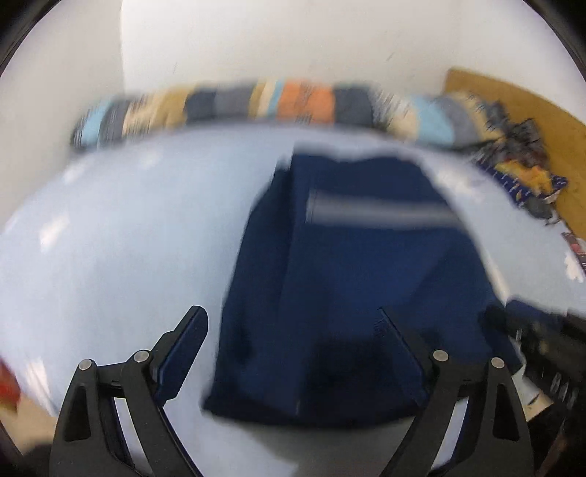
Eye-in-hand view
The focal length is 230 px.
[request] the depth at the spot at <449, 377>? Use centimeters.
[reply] 5.4 cm
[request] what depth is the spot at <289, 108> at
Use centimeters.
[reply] 59.0 cm
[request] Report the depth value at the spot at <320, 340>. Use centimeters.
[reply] 12.8 cm
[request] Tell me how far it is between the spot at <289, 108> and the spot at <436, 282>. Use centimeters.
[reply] 63.4 cm
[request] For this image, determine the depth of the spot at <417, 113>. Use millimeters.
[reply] 561 mm
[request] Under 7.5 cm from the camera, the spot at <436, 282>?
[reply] no
